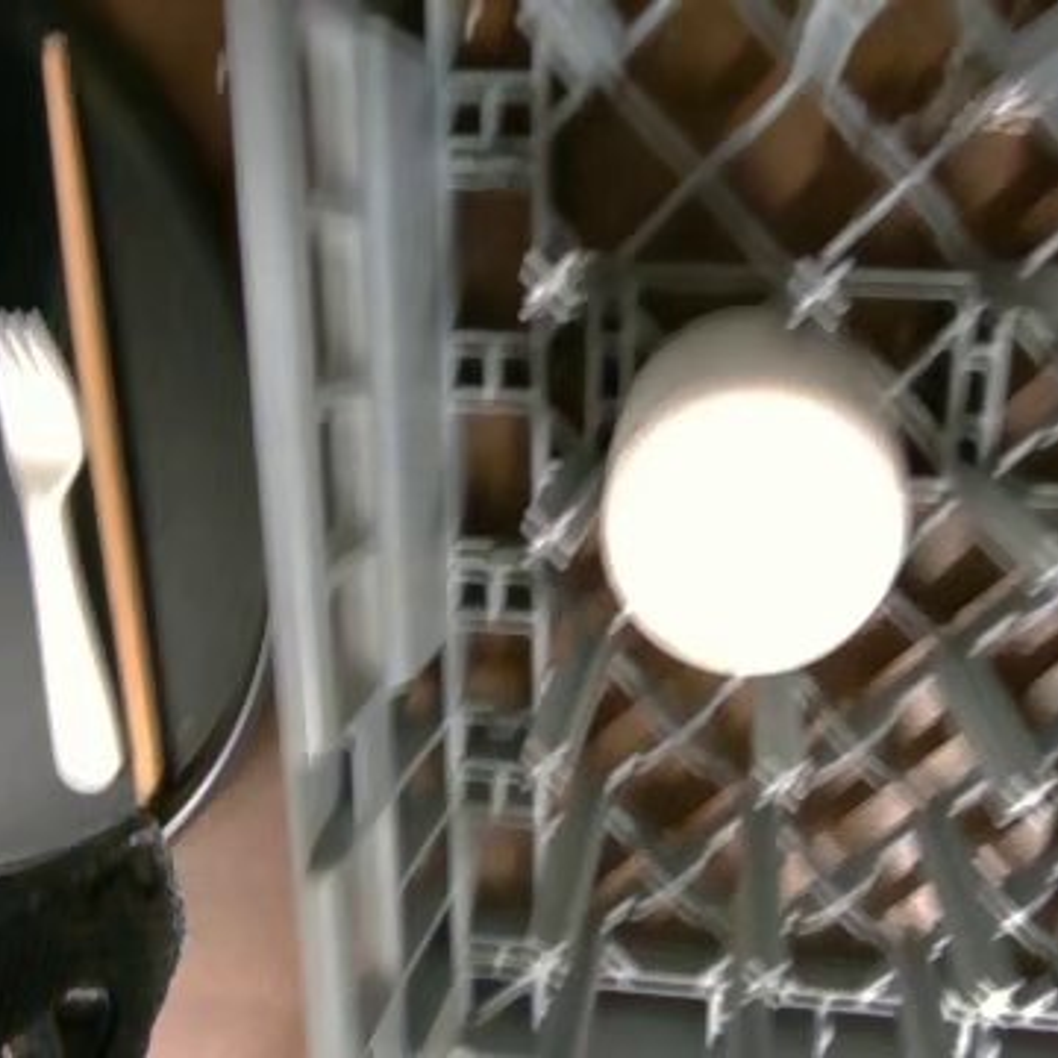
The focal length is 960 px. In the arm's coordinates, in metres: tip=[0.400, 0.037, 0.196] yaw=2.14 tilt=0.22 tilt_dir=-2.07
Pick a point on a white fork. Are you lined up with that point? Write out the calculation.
White fork: at (36, 407)
Going straight down, the gripper lands at: (680, 583)
Error right in the image ~ -0.212 m
Error up in the image ~ 0.021 m
Image right, in the arm's axes = (cos(yaw), sin(yaw)) = (cos(2.14), sin(2.14)) = (-0.539, 0.842)
Image up, in the arm's axes = (-sin(yaw), cos(yaw)) = (-0.842, -0.539)
Move = error right * image right + error up * image up = -0.212 * (-0.539, 0.842) + 0.021 * (-0.842, -0.539) = (0.097, -0.190) m
Target = tip + move = (0.400, 0.037) + (0.097, -0.190) = (0.497, -0.153) m
Distance to move = sqrt(0.097**2 + (-0.190)**2) = 0.213 m
Lined up (within 0.02 m)? 0.213 >= 0.02, so no
